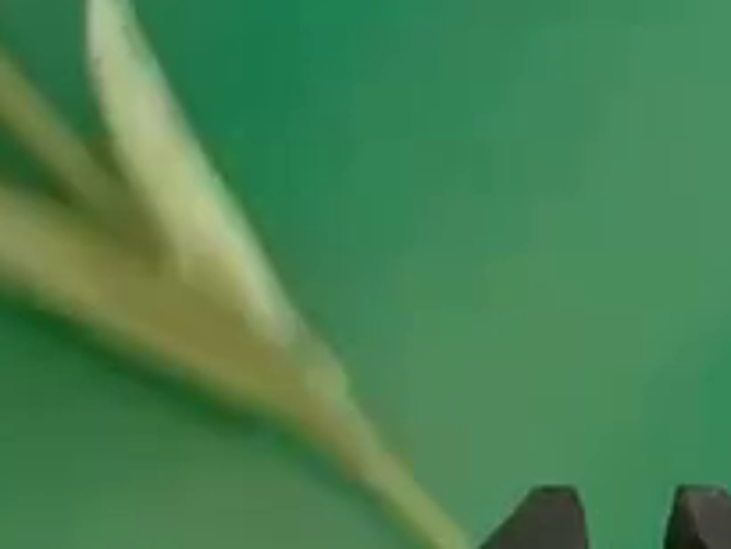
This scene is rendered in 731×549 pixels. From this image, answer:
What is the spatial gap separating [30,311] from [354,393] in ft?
0.203

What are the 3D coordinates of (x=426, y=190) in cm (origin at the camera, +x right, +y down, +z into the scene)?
(1.3, -1.8, 24.6)

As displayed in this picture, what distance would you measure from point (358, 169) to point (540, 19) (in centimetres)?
6.3

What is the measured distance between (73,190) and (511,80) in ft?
0.324

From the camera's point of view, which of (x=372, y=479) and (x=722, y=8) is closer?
(x=372, y=479)

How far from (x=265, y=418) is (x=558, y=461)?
0.189 ft

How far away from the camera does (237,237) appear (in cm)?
23.2

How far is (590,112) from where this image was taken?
0.263m

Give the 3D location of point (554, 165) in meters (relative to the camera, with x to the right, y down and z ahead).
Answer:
(0.042, -0.024, 0.255)

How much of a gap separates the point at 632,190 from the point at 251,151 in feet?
0.276

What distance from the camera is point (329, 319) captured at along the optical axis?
230mm

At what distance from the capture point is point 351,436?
0.219m

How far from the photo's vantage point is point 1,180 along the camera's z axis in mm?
231

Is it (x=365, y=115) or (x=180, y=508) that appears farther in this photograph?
(x=365, y=115)

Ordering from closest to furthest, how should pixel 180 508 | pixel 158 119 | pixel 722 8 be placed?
pixel 180 508, pixel 158 119, pixel 722 8

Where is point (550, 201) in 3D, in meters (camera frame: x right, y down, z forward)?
(0.041, -0.016, 0.250)

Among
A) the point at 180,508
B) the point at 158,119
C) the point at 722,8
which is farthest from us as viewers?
the point at 722,8

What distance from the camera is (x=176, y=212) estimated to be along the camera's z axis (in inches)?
9.06

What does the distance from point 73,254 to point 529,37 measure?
0.378 ft

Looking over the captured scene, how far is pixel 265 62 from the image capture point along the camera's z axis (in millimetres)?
254

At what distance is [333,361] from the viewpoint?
22.6 centimetres

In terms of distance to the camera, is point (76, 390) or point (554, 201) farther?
point (554, 201)

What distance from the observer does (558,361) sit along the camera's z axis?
0.234m
